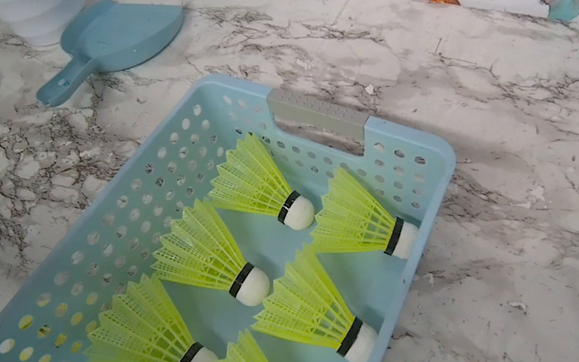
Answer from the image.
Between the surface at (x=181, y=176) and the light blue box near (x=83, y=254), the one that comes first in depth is the light blue box near (x=83, y=254).
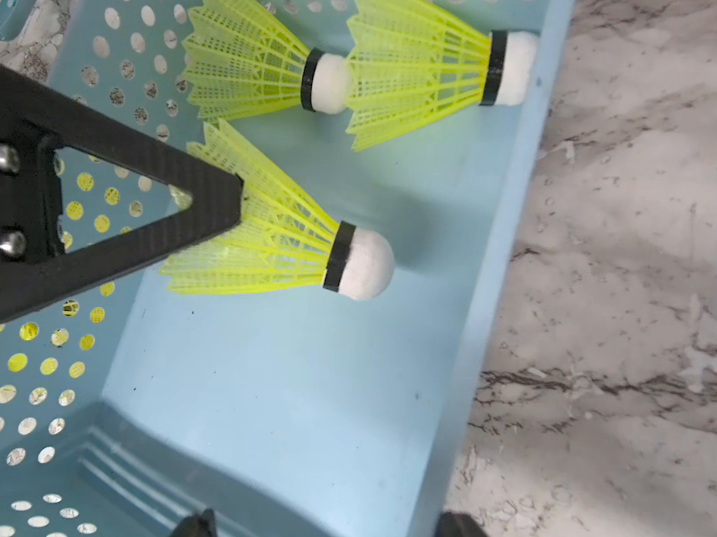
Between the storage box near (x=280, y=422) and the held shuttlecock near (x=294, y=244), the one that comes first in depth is the held shuttlecock.
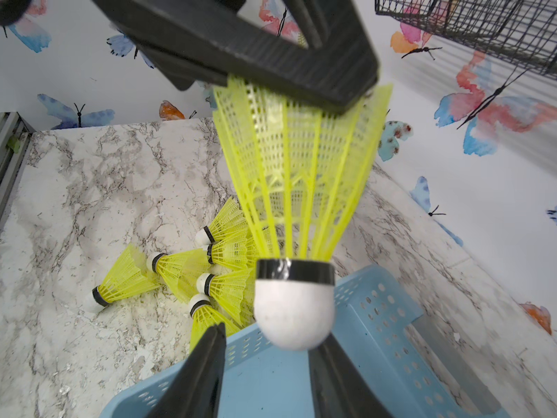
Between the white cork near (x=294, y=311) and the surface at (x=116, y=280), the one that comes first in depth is the white cork near (x=294, y=311).
